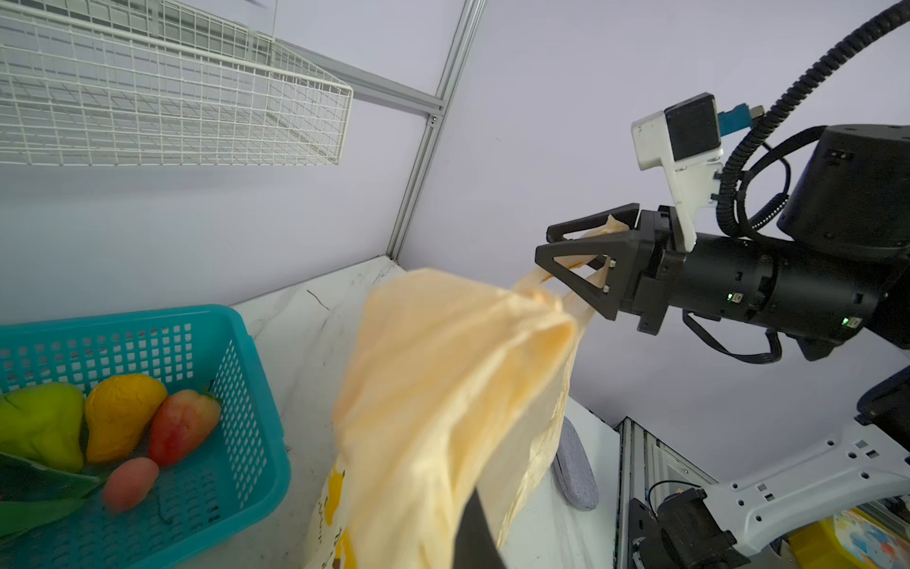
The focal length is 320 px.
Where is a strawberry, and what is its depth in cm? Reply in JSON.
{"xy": [187, 416], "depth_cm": 35.8}
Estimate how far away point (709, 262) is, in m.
0.219
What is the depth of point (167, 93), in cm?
35.2
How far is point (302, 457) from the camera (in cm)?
41.8
